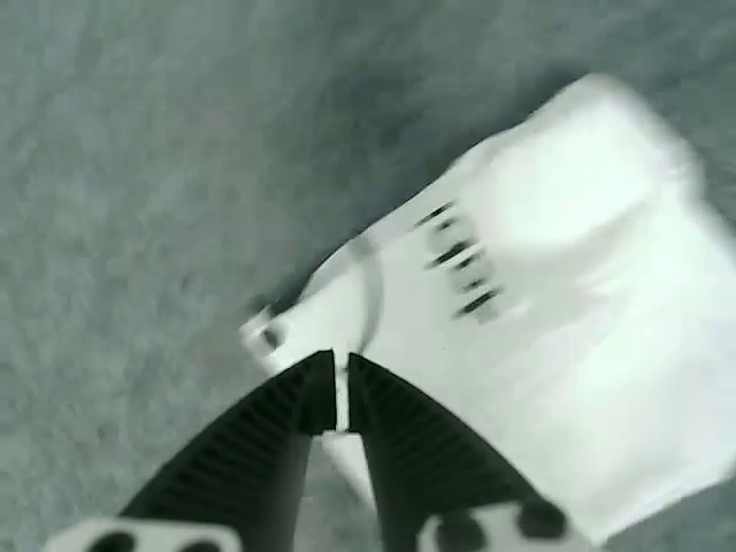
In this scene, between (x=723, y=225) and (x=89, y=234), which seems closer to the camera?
(x=723, y=225)

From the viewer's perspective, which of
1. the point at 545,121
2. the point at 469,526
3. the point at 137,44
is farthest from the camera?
the point at 137,44

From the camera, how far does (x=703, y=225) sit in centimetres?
20.8

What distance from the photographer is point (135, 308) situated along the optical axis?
228mm

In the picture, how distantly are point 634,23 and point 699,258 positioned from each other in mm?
98

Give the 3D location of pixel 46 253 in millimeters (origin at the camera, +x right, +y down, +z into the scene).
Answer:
(-142, -11, 231)

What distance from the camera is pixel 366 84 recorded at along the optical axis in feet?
0.72

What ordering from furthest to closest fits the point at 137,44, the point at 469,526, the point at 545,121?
1. the point at 137,44
2. the point at 545,121
3. the point at 469,526

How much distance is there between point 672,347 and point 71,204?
10.29 inches

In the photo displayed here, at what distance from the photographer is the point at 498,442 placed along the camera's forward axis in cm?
21.5

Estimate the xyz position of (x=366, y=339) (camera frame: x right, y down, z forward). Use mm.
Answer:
(0, 26, 215)

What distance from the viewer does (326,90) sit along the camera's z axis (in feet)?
0.72

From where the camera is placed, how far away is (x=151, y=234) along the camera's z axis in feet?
0.74

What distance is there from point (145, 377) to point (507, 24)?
0.21 metres

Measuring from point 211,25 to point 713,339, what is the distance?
24.6 cm

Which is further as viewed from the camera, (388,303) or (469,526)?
(388,303)

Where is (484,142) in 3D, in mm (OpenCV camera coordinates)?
(48, -55, 209)

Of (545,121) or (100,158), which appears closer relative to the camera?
(545,121)

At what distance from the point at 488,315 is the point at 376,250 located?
0.05 m

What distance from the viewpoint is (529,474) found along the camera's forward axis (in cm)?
21.6

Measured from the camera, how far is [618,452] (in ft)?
0.70

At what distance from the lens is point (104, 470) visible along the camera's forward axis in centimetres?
23.0

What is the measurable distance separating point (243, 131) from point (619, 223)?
0.16 meters
